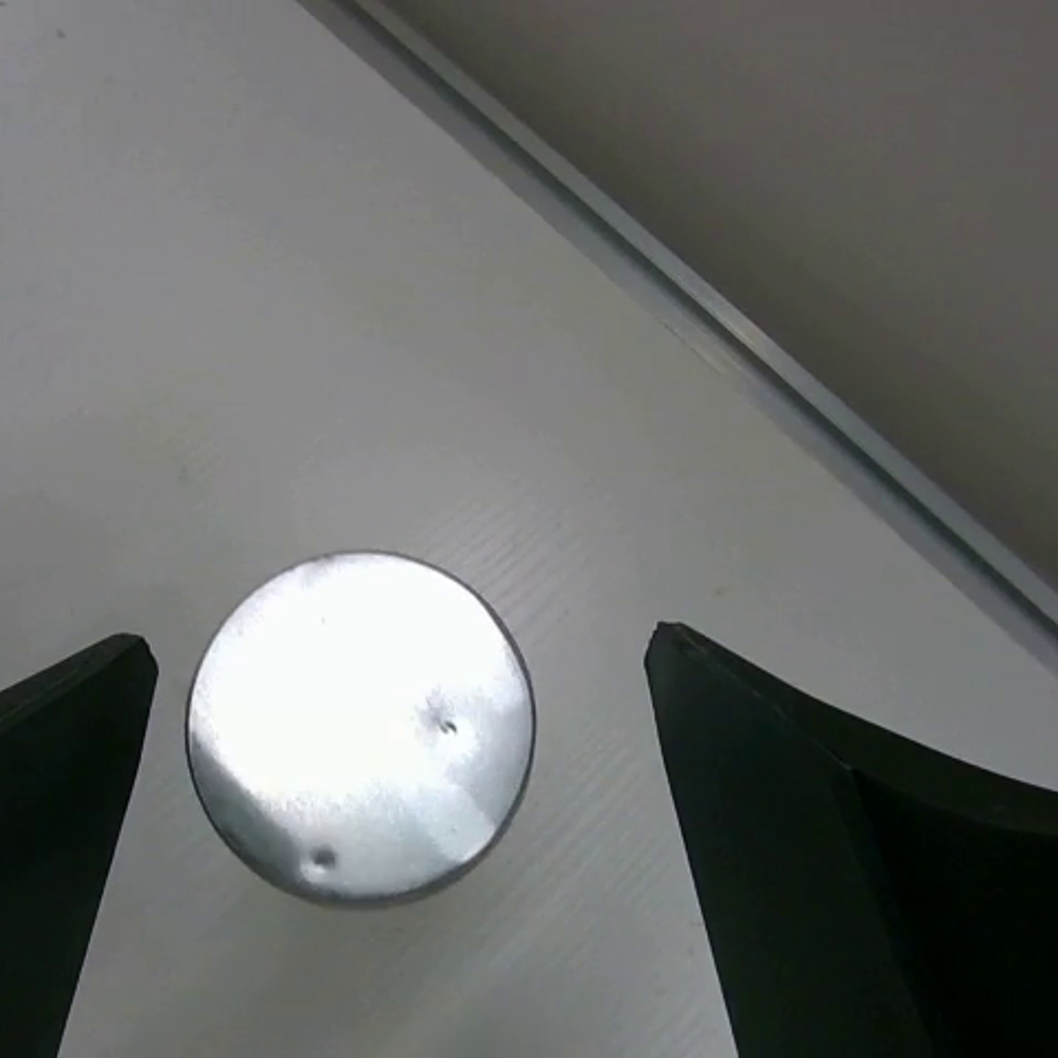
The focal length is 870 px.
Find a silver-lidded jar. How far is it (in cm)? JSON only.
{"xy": [362, 724], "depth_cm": 13.8}
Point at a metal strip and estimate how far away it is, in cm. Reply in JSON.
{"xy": [776, 375], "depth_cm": 34.1}
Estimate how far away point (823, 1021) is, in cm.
8.4
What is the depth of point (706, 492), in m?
0.321
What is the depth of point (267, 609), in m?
0.144
